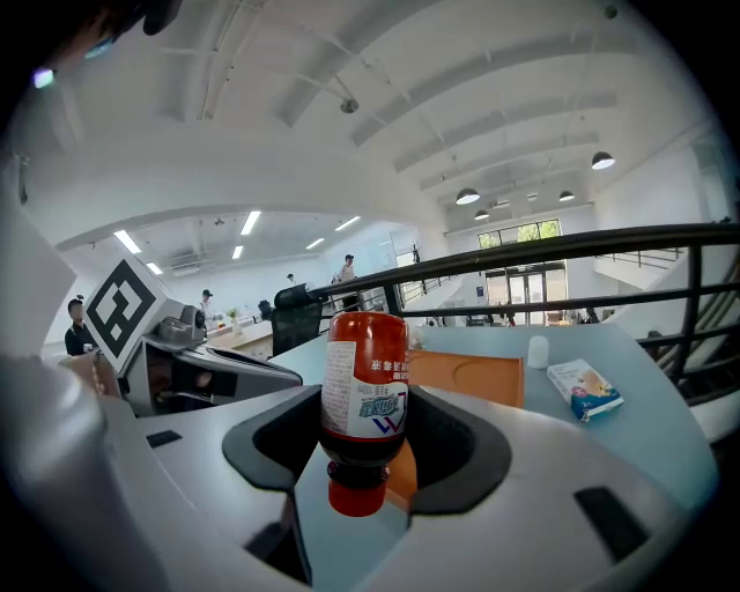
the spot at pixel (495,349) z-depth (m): 0.4
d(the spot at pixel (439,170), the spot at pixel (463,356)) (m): 5.4
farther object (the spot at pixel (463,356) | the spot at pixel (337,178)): spot at pixel (337,178)
